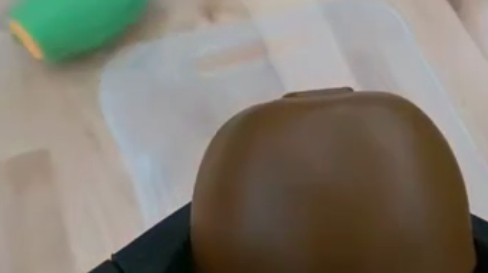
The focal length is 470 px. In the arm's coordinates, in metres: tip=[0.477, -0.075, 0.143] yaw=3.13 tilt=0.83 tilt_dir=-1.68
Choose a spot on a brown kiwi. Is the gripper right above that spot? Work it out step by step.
Brown kiwi: pixel (325, 200)
Where the gripper would land: (331, 228)
Gap right in the image: about -0.009 m
Gap up in the image: about -0.009 m, ignoring height (the point only appears above the landing spot because of the viewpoint)
Image right, in the arm's axes = (cos(yaw), sin(yaw)) = (cos(3.13), sin(3.13)) = (-1.000, 0.012)
Image up, in the arm's axes = (-sin(yaw), cos(yaw)) = (-0.012, -1.000)
Move = gap right * image right + gap up * image up = -0.009 * (-1.000, 0.012) + (-0.009) * (-0.012, -1.000) = (0.009, 0.009) m
Target = tip + move = (0.477, -0.075) + (0.009, 0.009) = (0.486, -0.066) m
Length of the move = sqrt(0.009^2 + 0.009^2) = 0.013 m
Lined up (within 0.02 m)? 0.013 < 0.02, so yes
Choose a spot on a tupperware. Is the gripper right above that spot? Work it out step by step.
Tupperware: pixel (299, 56)
Where the gripper would land: (331, 228)
Gap right in the image: about 0.010 m, ignoring height (the point only appears left of the landing spot because of the viewpoint)
Gap up in the image: about 0.153 m
Image right, in the arm's axes = (cos(yaw), sin(yaw)) = (cos(3.13), sin(3.13)) = (-1.000, 0.012)
Image up, in the arm's axes = (-sin(yaw), cos(yaw)) = (-0.012, -1.000)
Move = gap right * image right + gap up * image up = 0.010 * (-1.000, 0.012) + 0.153 * (-0.012, -1.000) = (-0.012, -0.153) m
Target = tip + move = (0.477, -0.075) + (-0.012, -0.153) = (0.465, -0.228) m
Length of the move = sqrt((-0.012)^2 + (-0.153)^2) = 0.153 m
Lined up (within 0.02 m)? 0.153 >= 0.02, so no
